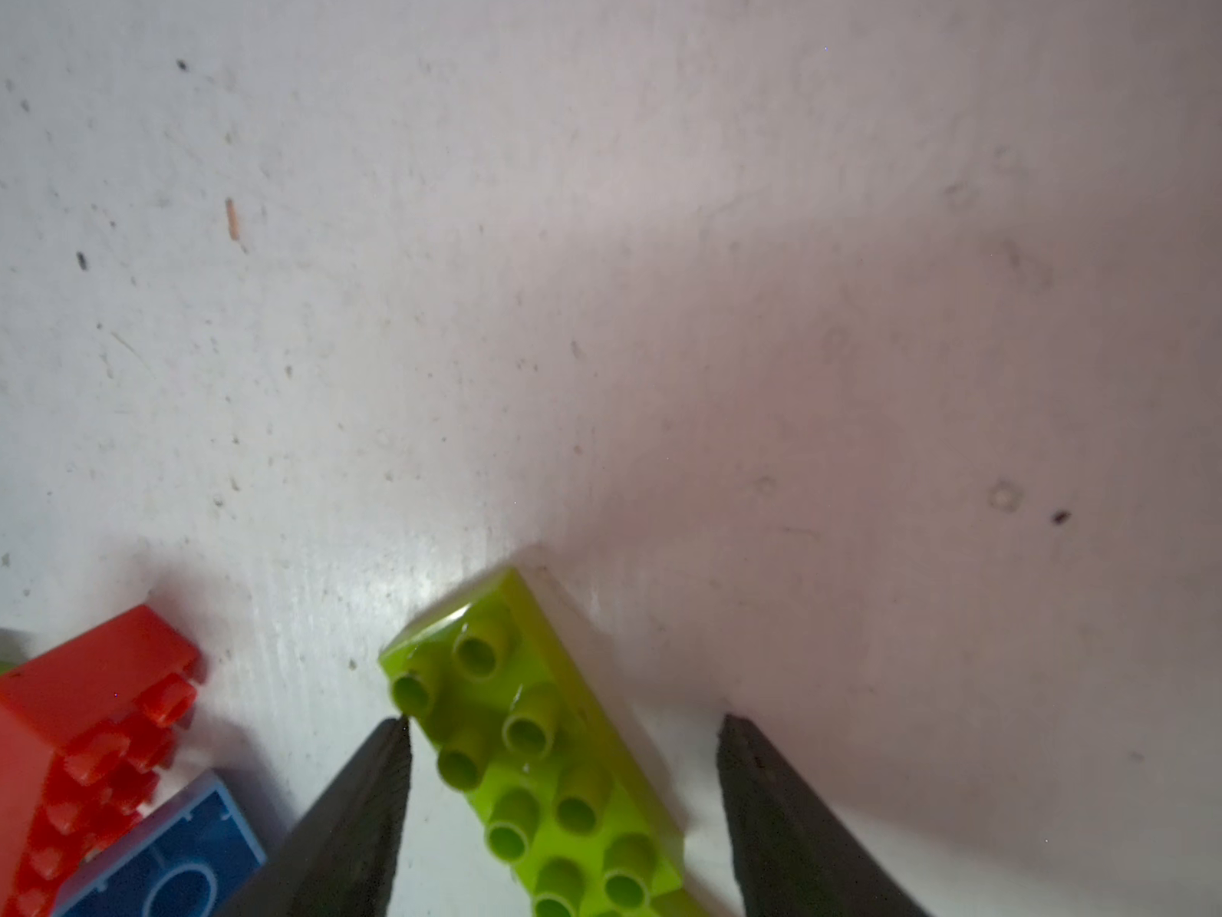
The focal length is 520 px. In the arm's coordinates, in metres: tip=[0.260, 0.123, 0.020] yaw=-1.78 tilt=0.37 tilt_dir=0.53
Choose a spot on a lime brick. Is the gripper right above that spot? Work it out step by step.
Lime brick: at (543, 762)
Going straight down, the gripper lands at: (552, 748)
Error right in the image ≈ -0.002 m
Error up in the image ≈ -0.002 m
Image right, in the arm's axes = (cos(yaw), sin(yaw)) = (cos(-1.78), sin(-1.78)) = (-0.208, -0.978)
Image up, in the arm's axes = (-sin(yaw), cos(yaw)) = (0.978, -0.208)
Move = error right * image right + error up * image up = -0.002 * (-0.208, -0.978) + (-0.002) * (0.978, -0.208) = (-0.002, 0.002) m
New position = tip + move = (0.260, 0.123) + (-0.002, 0.002) = (0.258, 0.125) m
Length of the move = sqrt((-0.002)^2 + 0.002^2) = 0.003 m
Lined up (within 0.02 m)? 0.003 < 0.02, so yes
